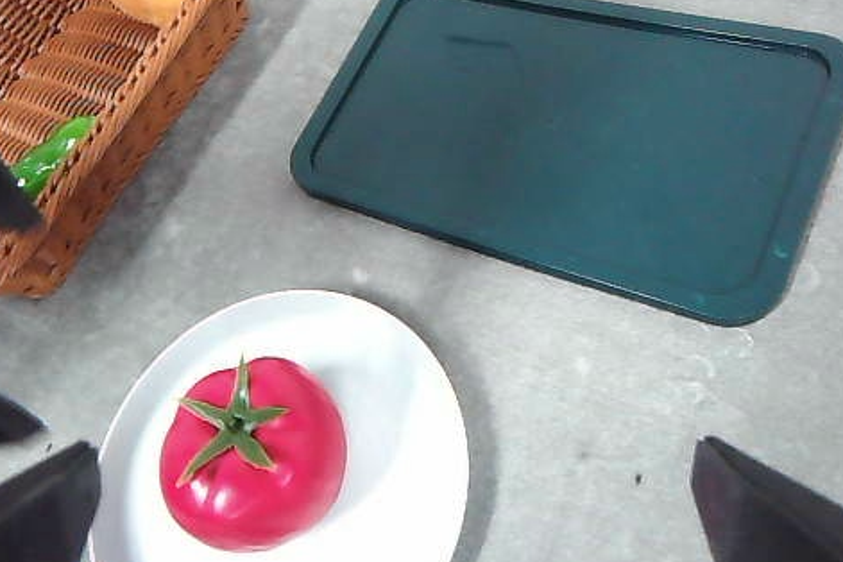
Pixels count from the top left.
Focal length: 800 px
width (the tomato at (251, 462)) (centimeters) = 7.7
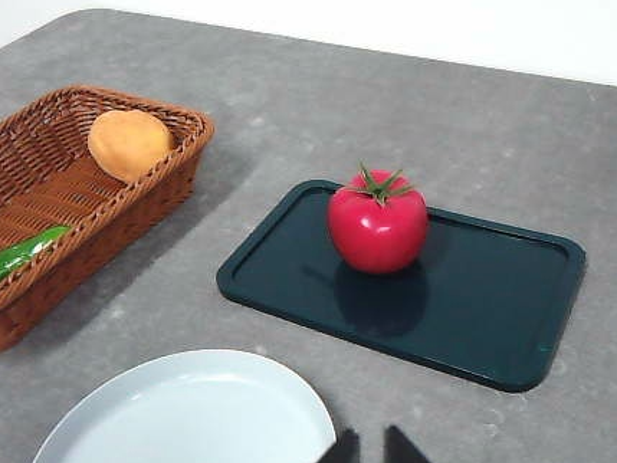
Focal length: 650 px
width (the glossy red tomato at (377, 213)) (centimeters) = 7.5
